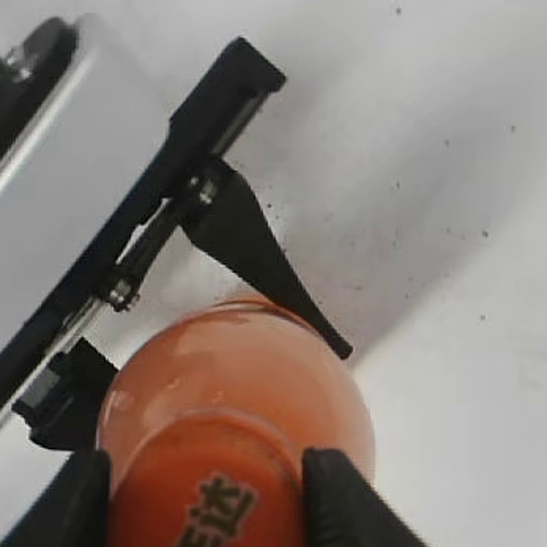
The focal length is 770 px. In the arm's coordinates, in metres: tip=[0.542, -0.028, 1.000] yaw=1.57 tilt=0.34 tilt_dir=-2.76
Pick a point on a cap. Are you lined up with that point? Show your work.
Cap: pixel (205, 538)
Where the gripper would land: (208, 511)
Gap right in the image ≈ 0.001 m
Gap up in the image ≈ 0.000 m
Image right, in the arm's axes = (cos(yaw), sin(yaw)) = (cos(1.57), sin(1.57)) = (0.001, 1.000)
Image up, in the arm's axes = (-sin(yaw), cos(yaw)) = (-1.000, 0.001)
Move = gap right · image right + gap up · image up = 0.001 · (0.001, 1.000) + 0.000 · (-1.000, 0.001) = (0.000, 0.001) m
Target = tip + move = (0.542, -0.028) + (0.000, 0.001) = (0.542, -0.027) m
Length of the move = √(0.000² + 0.001²) = 0.001 m
Lined up (within 0.02 m)? 0.001 < 0.02, so yes
